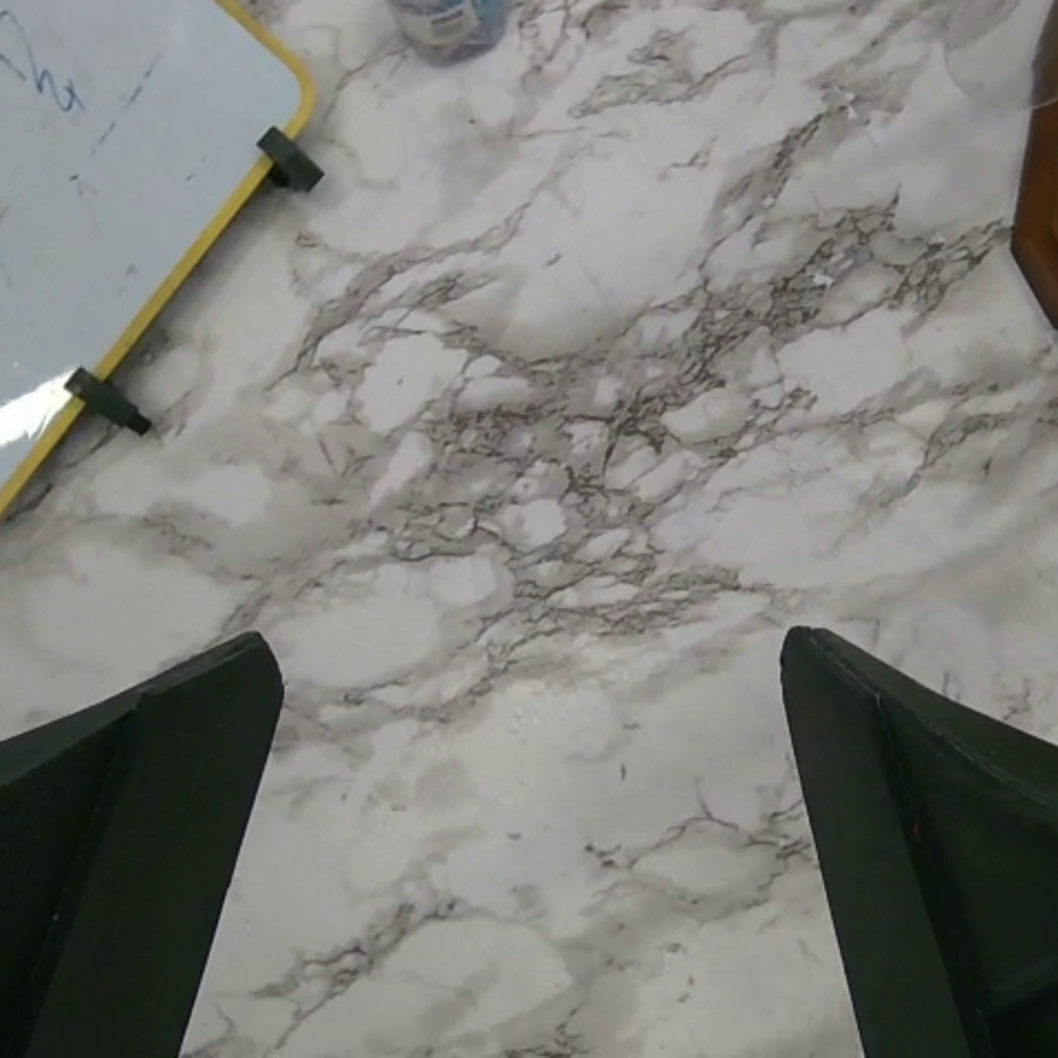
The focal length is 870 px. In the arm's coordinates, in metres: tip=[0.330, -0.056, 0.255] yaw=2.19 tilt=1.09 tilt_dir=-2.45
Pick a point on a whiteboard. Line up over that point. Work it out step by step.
Whiteboard: pixel (56, 148)
Where the gripper would land: (627, 696)
Gap right in the picture ≈ -0.250 m
Gap up in the picture ≈ 0.247 m
Picture right, in the arm's axes = (cos(yaw), sin(yaw)) = (cos(2.19), sin(2.19)) = (-0.580, 0.814)
Picture up, in the arm's axes = (-sin(yaw), cos(yaw)) = (-0.814, -0.580)
Move = gap right · picture right + gap up · picture up = -0.250 · (-0.580, 0.814) + 0.247 · (-0.814, -0.580) = (-0.056, -0.347) m
Target = tip + move = (0.330, -0.056) + (-0.056, -0.347) = (0.274, -0.403) m
Distance to move = √((-0.056)² + (-0.347)²) = 0.351 m
Lined up before the move (within 0.02 m)? 0.351 ≥ 0.02, so no
